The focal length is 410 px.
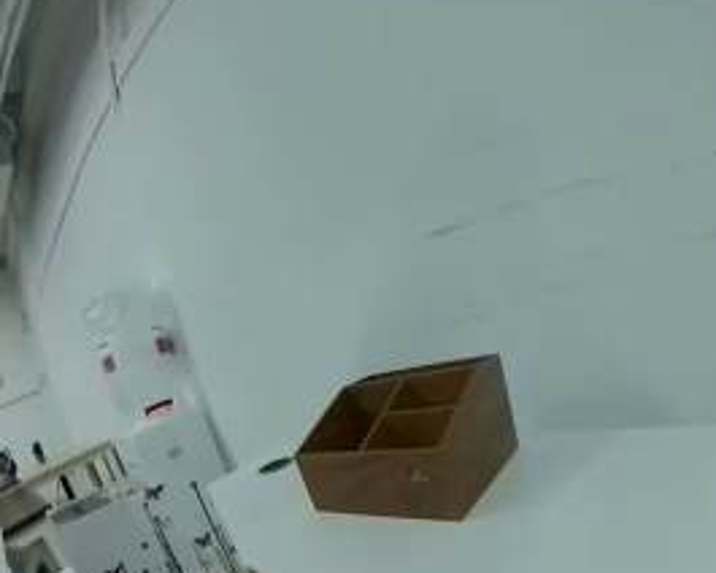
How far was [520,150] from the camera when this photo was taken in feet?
2.072

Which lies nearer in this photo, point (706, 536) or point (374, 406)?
point (706, 536)

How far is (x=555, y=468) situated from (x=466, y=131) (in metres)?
0.562

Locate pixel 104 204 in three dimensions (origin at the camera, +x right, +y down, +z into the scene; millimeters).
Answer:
(-1132, -419, 1860)

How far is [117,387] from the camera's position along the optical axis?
1.361 m

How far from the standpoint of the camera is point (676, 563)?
0.157m

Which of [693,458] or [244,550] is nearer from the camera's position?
[693,458]

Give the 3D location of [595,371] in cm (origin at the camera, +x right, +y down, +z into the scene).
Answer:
(36.9, 11.5, 56.1)

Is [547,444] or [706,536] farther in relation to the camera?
[547,444]

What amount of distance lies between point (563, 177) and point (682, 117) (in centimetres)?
19.0

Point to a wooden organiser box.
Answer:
(412, 439)

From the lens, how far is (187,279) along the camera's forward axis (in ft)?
4.529

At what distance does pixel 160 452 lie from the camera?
4.219 feet

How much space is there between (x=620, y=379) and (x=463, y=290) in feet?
1.009

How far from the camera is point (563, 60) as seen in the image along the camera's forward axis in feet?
1.889

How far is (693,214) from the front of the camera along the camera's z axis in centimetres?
46.3

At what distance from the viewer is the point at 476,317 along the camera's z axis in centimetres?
70.2

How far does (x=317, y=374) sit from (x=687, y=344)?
79.6 centimetres
